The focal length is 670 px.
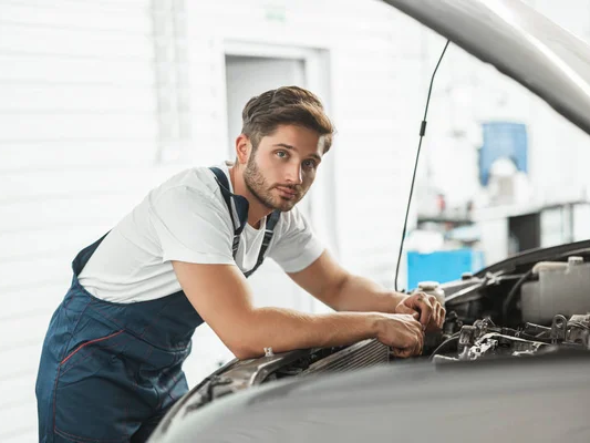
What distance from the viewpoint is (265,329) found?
6.15ft

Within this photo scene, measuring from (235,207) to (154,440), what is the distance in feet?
2.95

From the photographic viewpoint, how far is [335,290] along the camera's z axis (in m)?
2.71

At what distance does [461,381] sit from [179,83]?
3815 millimetres

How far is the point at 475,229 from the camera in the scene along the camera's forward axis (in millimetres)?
7999

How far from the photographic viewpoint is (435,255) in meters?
6.10

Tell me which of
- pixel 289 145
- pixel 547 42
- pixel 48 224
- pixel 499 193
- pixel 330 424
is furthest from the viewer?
pixel 499 193

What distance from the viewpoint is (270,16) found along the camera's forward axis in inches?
211

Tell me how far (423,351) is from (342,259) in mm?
3924

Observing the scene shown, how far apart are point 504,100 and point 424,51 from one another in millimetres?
1816

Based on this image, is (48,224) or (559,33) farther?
(48,224)

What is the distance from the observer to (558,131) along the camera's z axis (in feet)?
37.7

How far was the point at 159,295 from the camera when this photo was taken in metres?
2.22

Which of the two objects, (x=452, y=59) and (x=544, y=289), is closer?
(x=544, y=289)

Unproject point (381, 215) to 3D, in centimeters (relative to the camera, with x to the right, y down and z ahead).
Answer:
(85, -6, 667)

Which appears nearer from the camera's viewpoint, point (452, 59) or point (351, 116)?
point (351, 116)

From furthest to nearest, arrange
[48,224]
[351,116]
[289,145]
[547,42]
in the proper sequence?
[351,116], [48,224], [289,145], [547,42]

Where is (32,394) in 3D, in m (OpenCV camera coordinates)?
(-1.54, 1.02, 3.93)

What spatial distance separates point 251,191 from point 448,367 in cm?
115

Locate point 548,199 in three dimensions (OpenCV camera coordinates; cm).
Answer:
(358, -31, 961)

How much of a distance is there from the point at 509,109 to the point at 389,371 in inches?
400

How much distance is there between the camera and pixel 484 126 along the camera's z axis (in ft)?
31.3

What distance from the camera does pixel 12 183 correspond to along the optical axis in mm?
3794
